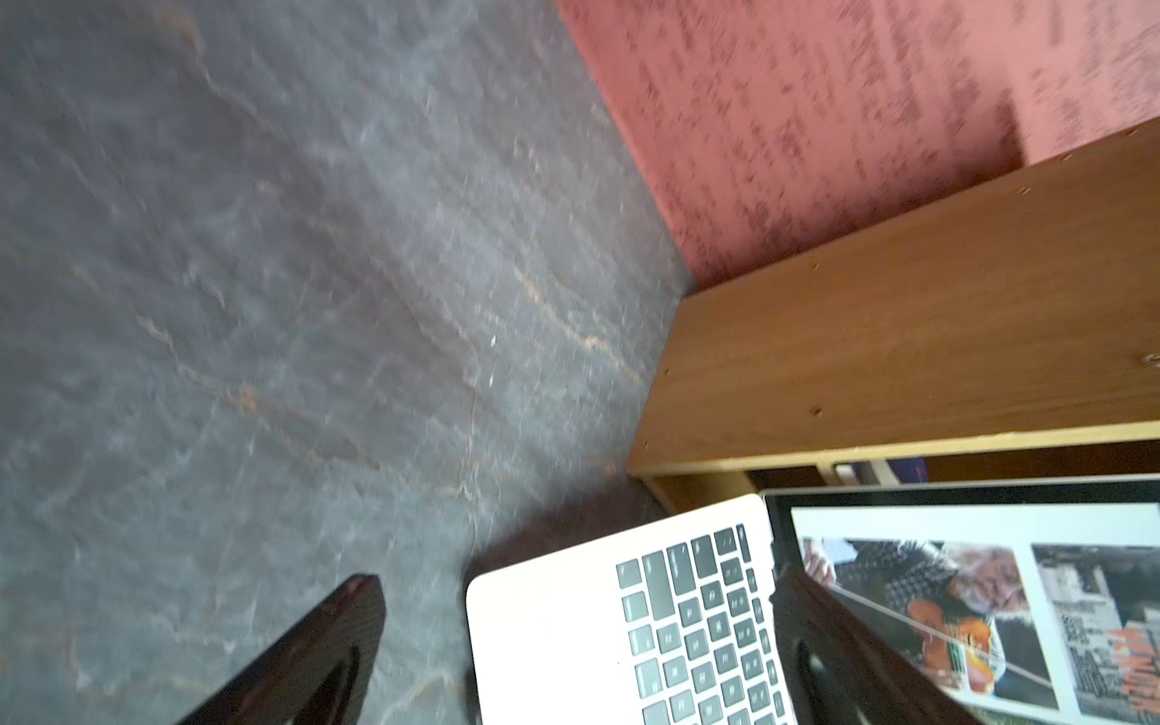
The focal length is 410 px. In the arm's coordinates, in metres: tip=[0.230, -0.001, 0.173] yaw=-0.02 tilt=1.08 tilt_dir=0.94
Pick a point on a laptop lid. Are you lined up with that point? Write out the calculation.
Laptop lid: at (1005, 577)
Where the gripper would land if it went straight down: (330, 548)
Gap right in the image: about 0.258 m
Gap up in the image: about -0.017 m
Image right, in the arm's axes = (cos(yaw), sin(yaw)) = (cos(-0.02), sin(-0.02)) = (1.000, -0.020)
Image up, in the arm's axes = (-sin(yaw), cos(yaw)) = (0.020, 1.000)
Move = gap right * image right + gap up * image up = 0.258 * (1.000, -0.020) + (-0.017) * (0.020, 1.000) = (0.258, -0.022) m
Goal = tip + move = (0.230, -0.001) + (0.258, -0.022) = (0.488, -0.023) m
Distance to move = sqrt(0.258^2 + (-0.022)^2) = 0.259 m
Lined up (within 0.02 m)? 0.259 >= 0.02, so no
